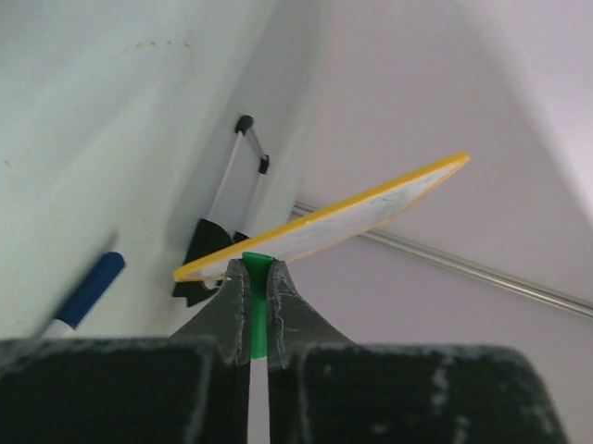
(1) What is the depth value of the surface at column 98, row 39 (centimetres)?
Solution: 14.3
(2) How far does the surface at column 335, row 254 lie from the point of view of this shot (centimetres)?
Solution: 102.6
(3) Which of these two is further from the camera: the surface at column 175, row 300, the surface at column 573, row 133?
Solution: surface at column 573, row 133
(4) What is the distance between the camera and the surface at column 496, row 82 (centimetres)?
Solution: 62.4
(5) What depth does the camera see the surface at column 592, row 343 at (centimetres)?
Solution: 98.8
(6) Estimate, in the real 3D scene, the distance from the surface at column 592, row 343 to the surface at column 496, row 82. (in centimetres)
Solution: 73.4
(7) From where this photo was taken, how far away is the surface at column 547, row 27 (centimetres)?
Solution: 54.0
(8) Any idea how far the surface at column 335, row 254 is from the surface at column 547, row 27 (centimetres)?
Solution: 63.4
